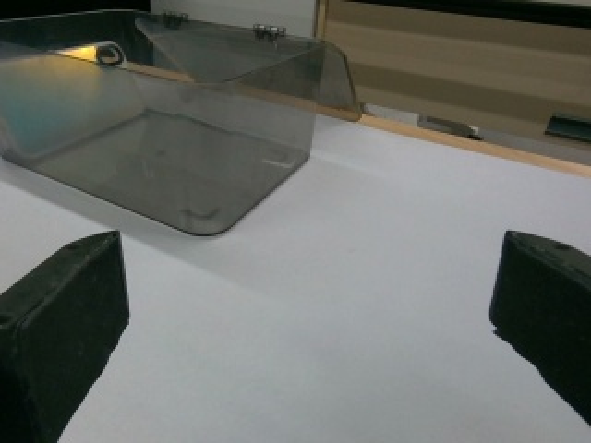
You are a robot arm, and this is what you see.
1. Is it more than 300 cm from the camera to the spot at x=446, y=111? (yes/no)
no
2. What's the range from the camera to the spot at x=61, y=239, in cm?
approximately 24 cm
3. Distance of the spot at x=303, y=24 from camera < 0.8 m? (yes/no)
no
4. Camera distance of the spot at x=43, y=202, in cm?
approximately 27 cm
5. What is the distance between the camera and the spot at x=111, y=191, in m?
approximately 0.27 m
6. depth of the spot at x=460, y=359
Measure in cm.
approximately 20 cm
